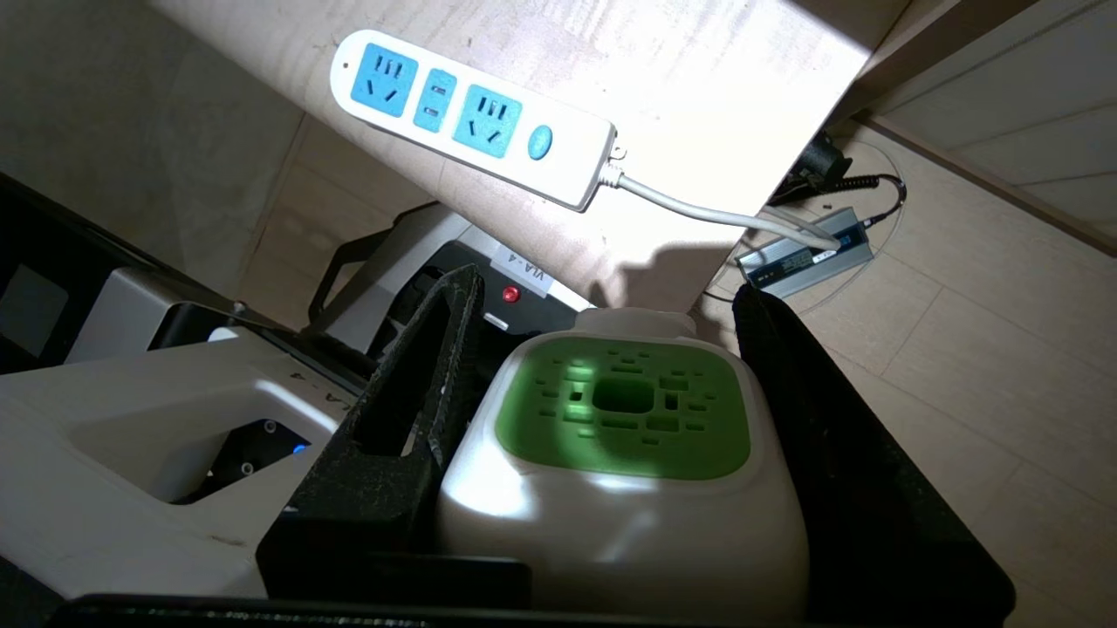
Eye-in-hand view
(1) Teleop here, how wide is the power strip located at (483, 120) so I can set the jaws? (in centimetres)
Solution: Looks like 5.2 centimeters.
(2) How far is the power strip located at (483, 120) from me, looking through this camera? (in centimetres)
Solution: That's 33.3 centimeters.
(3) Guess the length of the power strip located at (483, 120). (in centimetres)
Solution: About 18.3 centimeters.
